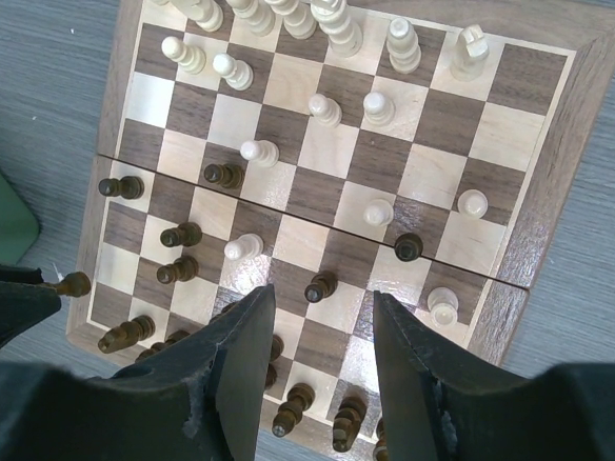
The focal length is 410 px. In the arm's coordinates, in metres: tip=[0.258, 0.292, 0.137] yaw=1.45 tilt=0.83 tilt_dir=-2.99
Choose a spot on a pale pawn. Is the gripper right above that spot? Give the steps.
Pale pawn: pixel (235, 71)
Spot straight below the gripper: (369, 270)
Error right in the image ≈ -0.071 m
Error up in the image ≈ 0.110 m
Image right, in the arm's axes = (cos(yaw), sin(yaw)) = (cos(1.45), sin(1.45)) = (0.121, 0.993)
Image up, in the arm's axes = (-sin(yaw), cos(yaw)) = (-0.993, 0.121)
Move = error right * image right + error up * image up = -0.071 * (0.121, 0.993) + 0.110 * (-0.993, 0.121) = (-0.118, -0.057) m
New position = tip + move = (0.258, 0.292) + (-0.118, -0.057) = (0.140, 0.235) m
Distance to move = sqrt((-0.118)^2 + (-0.057)^2) = 0.131 m
Lined up (within 0.02 m)? 0.131 >= 0.02, so no
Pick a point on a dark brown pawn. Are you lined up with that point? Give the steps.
Dark brown pawn: pixel (187, 234)
Spot straight below the gripper: (369, 270)
Error right in the image ≈ -0.109 m
Error up in the image ≈ 0.020 m
Image right, in the arm's axes = (cos(yaw), sin(yaw)) = (cos(1.45), sin(1.45)) = (0.121, 0.993)
Image up, in the arm's axes = (-sin(yaw), cos(yaw)) = (-0.993, 0.121)
Move = error right * image right + error up * image up = -0.109 * (0.121, 0.993) + 0.020 * (-0.993, 0.121) = (-0.033, -0.106) m
New position = tip + move = (0.258, 0.292) + (-0.033, -0.106) = (0.225, 0.186) m
Distance to move = sqrt((-0.033)^2 + (-0.106)^2) = 0.111 m
Lined up (within 0.02 m)? 0.111 >= 0.02, so no
